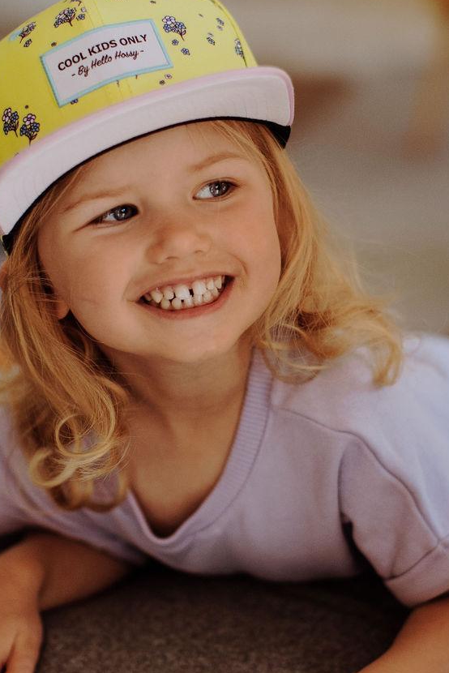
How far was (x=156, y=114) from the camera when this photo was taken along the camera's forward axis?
2.53ft

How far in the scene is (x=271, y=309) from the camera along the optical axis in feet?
2.97

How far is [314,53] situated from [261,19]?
0.93 feet

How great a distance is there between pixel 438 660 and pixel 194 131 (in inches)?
16.2

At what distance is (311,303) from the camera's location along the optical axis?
3.02ft

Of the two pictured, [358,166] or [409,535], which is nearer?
[409,535]

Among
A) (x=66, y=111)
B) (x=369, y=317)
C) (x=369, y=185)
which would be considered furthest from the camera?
(x=369, y=185)

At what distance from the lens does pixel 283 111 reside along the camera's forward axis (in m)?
0.86

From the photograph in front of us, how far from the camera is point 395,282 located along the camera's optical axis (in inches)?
99.6

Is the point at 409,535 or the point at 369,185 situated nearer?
the point at 409,535

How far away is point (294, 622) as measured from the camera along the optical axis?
0.92 m

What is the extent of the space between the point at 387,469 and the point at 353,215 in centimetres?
209

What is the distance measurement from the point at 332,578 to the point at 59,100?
0.47 meters

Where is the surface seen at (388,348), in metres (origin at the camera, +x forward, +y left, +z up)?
(0.92, -0.13, -0.01)

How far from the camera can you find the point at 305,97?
3.74 metres

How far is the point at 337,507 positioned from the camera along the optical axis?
2.93 feet

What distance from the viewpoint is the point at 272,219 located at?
2.82 feet

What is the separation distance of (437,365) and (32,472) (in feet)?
1.29

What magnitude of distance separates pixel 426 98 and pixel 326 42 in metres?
0.80

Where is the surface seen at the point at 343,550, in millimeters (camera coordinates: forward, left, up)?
(931, -97, -174)

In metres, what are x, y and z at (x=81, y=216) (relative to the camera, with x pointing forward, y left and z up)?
(0.81, 0.10, 0.08)

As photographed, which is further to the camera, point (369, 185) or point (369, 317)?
point (369, 185)

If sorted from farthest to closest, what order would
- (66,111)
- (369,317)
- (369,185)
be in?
1. (369,185)
2. (369,317)
3. (66,111)
